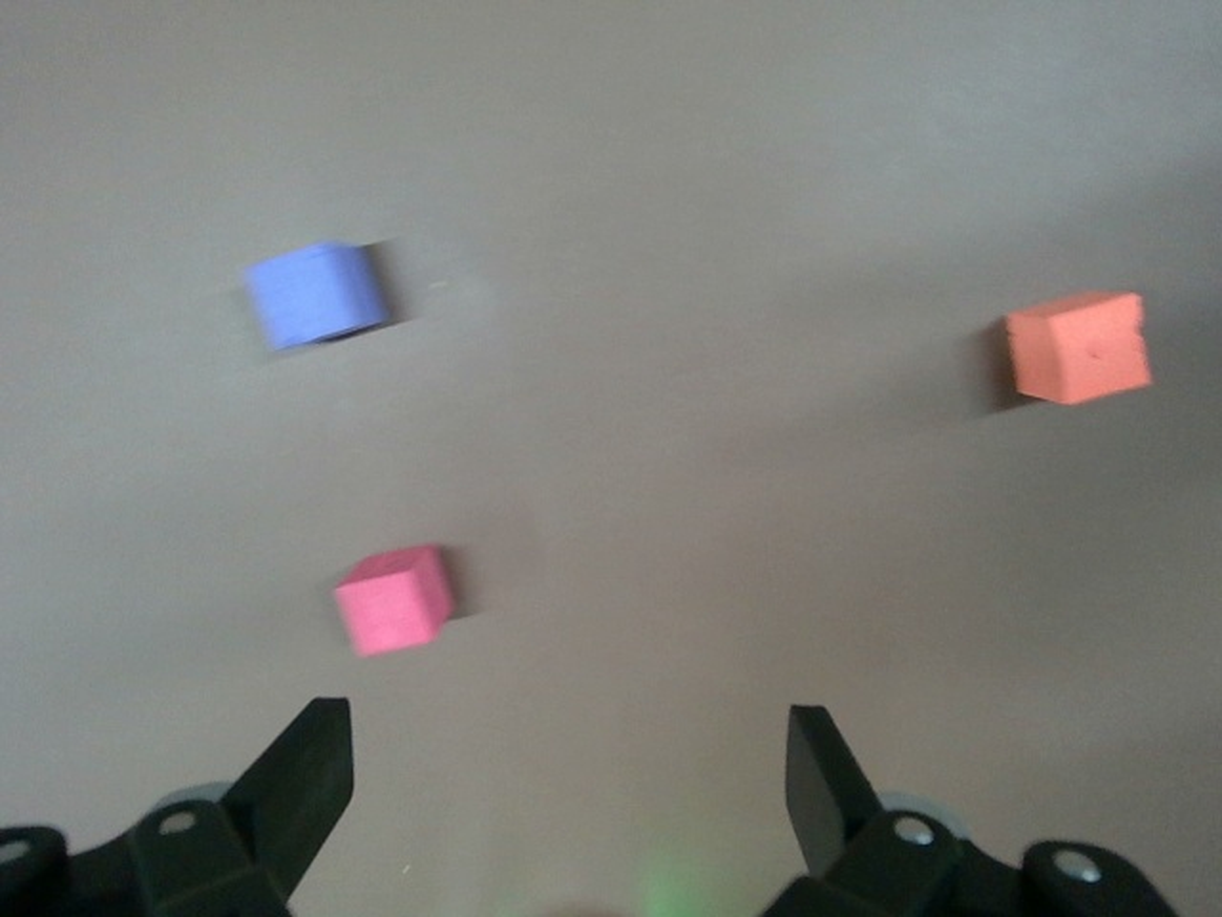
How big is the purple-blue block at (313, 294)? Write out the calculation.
Real size ≈ 8.5 cm
Opposite edges: (258, 312), (372, 276)
Size in pixels = √((372 - 258)² + (312 - 276)²) = 120 px
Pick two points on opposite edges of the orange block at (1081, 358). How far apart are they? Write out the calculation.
Real size ≈ 7.4 cm
Opposite edges: (1071, 296), (1088, 400)
Size in pixels = √((1088 - 1071)² + (400 - 296)²) = 105 px
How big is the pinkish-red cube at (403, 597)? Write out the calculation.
Real size ≈ 8.3 cm
Opposite edges: (342, 613), (447, 586)
Size in pixels = √((447 - 342)² + (613 - 586)²) = 108 px
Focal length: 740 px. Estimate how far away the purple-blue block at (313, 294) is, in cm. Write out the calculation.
Depth = focal length × real size / size in pixels = 740 × 8.5 / 120 = 52.4 cm
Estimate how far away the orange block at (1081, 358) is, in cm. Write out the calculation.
Depth = focal length × real size / size in pixels = 740 × 7.4 / 105 = 52.2 cm
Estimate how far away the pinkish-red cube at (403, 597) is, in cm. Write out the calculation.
Depth = focal length × real size / size in pixels = 740 × 8.3 / 108 = 56.9 cm
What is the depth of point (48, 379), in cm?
58.0
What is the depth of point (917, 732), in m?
0.636
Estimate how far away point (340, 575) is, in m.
0.615
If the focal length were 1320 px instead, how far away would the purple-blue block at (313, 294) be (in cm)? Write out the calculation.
Depth = focal length × real size / size in pixels = 1320 × 8.5 / 120 = 93.5 cm
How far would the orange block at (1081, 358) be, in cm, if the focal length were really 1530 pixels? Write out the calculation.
Depth = focal length × real size / size in pixels = 1530 × 7.4 / 105 = 107.8 cm
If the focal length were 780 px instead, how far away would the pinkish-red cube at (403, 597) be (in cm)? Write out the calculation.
Depth = focal length × real size / size in pixels = 780 × 8.3 / 108 = 59.9 cm
